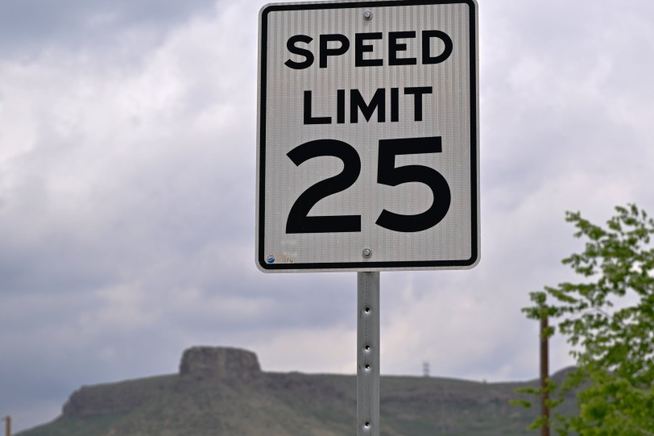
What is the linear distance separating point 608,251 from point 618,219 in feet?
2.52

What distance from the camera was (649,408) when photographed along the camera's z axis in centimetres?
1892

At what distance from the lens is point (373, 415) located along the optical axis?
10.5 feet

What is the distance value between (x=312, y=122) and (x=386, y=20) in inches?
16.2

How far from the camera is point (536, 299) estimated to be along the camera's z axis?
927 inches

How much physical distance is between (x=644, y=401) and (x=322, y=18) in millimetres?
16735

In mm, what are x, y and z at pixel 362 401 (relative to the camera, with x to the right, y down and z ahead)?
(102, 532, 3198)

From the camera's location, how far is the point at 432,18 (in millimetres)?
3526

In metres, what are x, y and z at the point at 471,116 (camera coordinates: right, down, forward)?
(0.45, -0.32, 3.42)

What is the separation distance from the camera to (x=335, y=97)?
3.46 meters

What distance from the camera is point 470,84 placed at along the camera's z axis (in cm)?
344

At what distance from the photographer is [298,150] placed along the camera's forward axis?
11.3 feet

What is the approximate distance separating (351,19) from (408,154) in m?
0.49

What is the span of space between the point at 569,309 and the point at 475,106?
66.6ft

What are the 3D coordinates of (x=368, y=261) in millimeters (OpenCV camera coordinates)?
(126, 132, 3351)

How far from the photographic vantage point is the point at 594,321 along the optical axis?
74.1 feet

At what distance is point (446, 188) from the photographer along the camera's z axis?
3362mm

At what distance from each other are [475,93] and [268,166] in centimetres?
69
